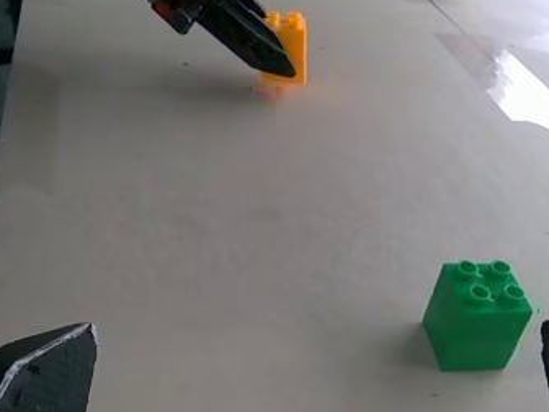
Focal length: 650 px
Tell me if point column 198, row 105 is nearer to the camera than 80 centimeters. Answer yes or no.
Yes
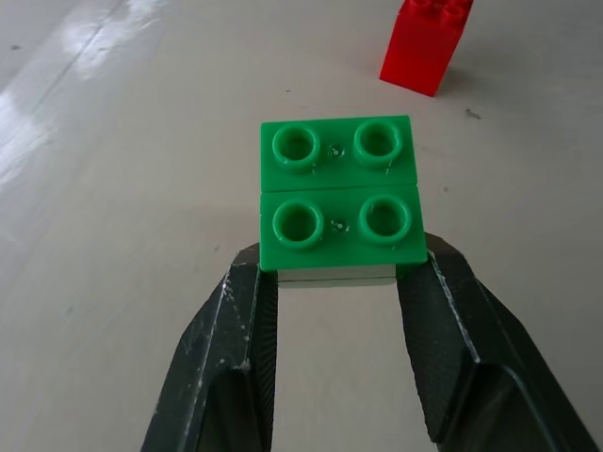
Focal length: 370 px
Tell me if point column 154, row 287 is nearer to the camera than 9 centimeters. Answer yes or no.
No
